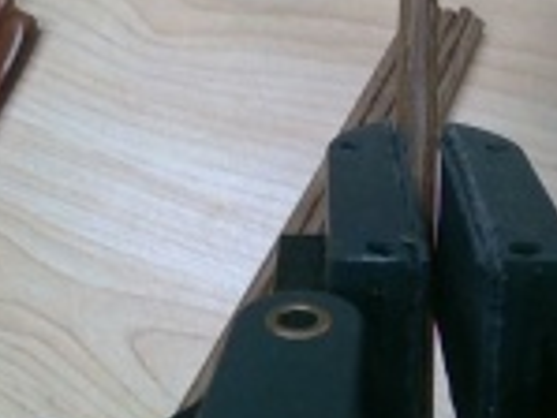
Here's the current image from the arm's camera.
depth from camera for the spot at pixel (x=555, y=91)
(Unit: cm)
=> Around 22.3 cm
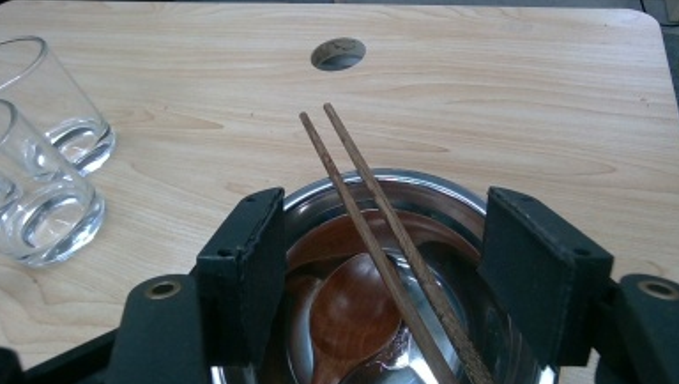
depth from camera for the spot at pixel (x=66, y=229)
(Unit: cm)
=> Around 25.5 cm
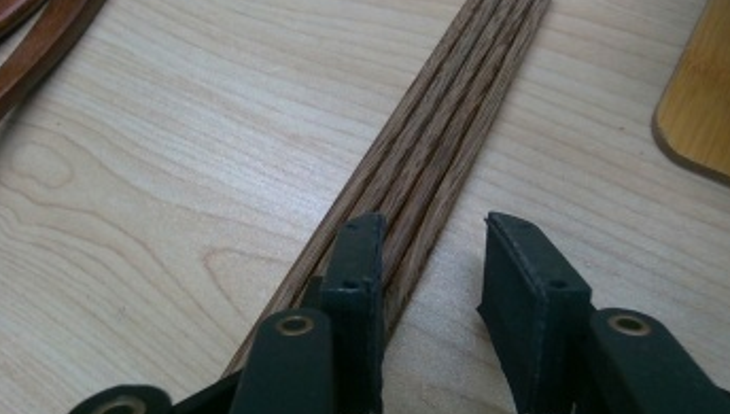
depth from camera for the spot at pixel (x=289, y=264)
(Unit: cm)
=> Around 12.6 cm
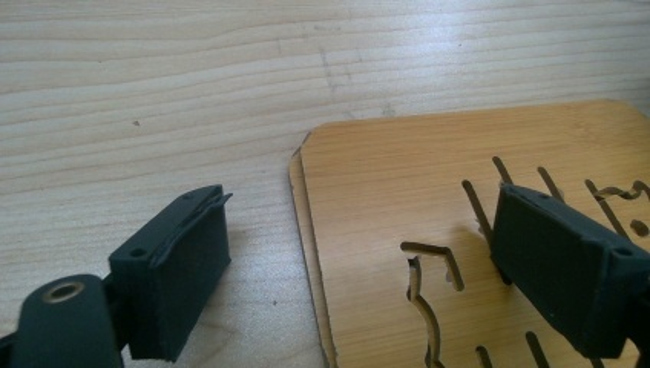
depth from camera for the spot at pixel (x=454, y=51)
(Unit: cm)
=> Around 16.0 cm
